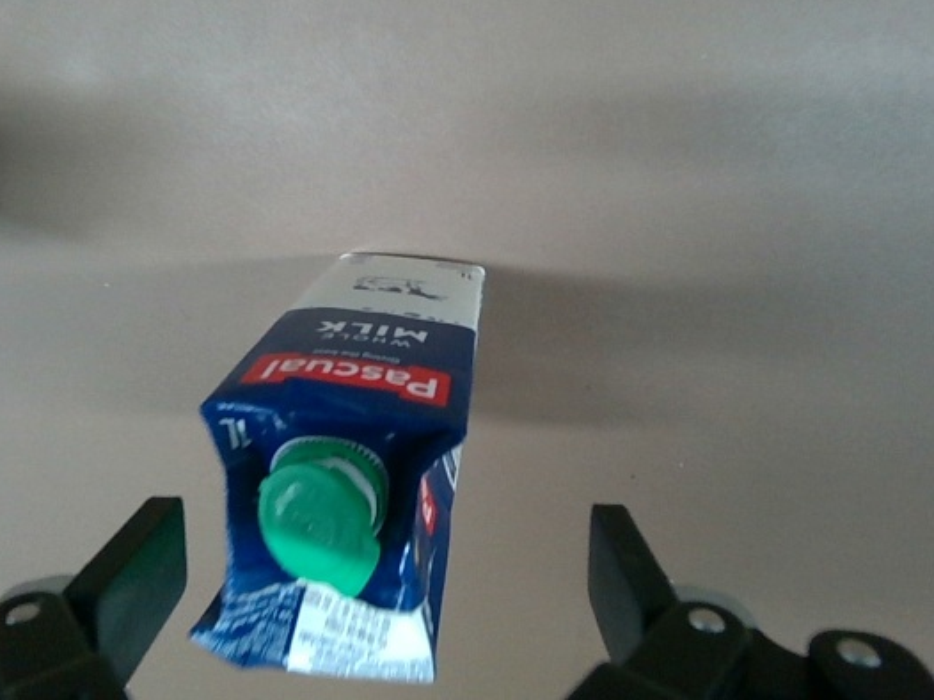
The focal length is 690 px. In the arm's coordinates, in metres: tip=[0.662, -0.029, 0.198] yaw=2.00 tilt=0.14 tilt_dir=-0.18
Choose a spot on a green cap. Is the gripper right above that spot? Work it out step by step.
Green cap: at (322, 509)
Going straight down, the gripper lands at: (388, 540)
Offset right in the image ≈ -0.015 m
Offset up in the image ≈ 0.011 m
Image right, in the arm's axes = (cos(yaw), sin(yaw)) = (cos(2.00), sin(2.00)) = (-0.416, 0.909)
Image up, in the arm's axes = (-sin(yaw), cos(yaw)) = (-0.909, -0.416)
Move = offset right × image right + offset up × image up = -0.015 × (-0.416, 0.909) + 0.011 × (-0.909, -0.416) = (-0.004, -0.018) m
Target = tip + move = (0.662, -0.029) + (-0.004, -0.018) = (0.658, -0.047) m
Length of the move = √((-0.004)² + (-0.018)²) = 0.018 m
Lined up (within 0.02 m)? 0.018 < 0.02, so yes
